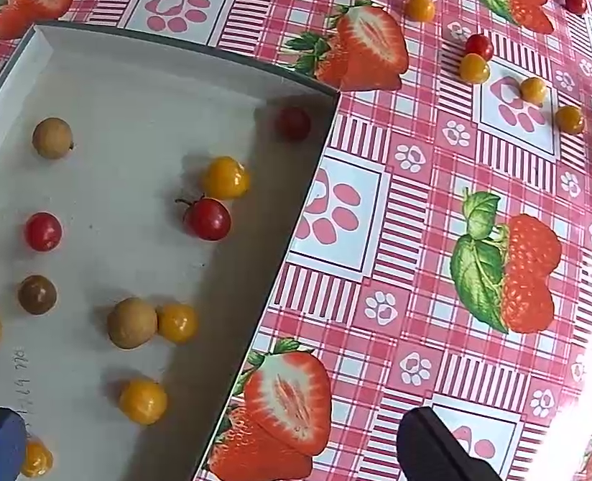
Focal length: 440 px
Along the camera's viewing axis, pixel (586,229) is 27.3 cm out.
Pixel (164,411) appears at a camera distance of 22.2 cm.
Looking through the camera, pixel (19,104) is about 25.5 cm away.
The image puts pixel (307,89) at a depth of 24.3 cm.
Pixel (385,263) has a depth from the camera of 25.5 cm.
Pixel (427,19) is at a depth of 28.8 cm.
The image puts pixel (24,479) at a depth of 20.3 cm.
